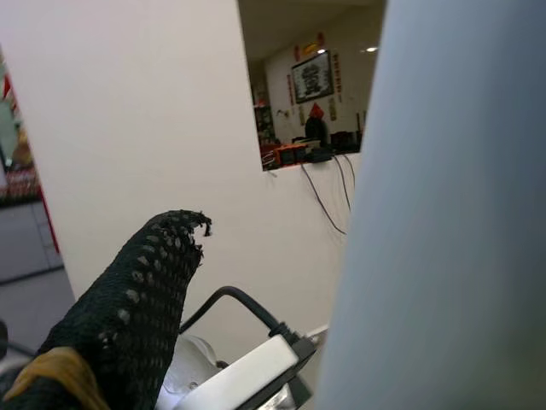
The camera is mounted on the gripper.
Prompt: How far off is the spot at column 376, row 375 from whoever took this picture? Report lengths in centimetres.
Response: 8.5 centimetres

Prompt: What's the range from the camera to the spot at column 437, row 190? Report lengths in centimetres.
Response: 6.9 centimetres

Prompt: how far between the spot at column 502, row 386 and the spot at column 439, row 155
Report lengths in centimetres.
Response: 5.8 centimetres

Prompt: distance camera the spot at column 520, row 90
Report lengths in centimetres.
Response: 8.1 centimetres

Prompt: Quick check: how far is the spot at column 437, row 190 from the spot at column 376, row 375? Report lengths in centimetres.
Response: 4.8 centimetres

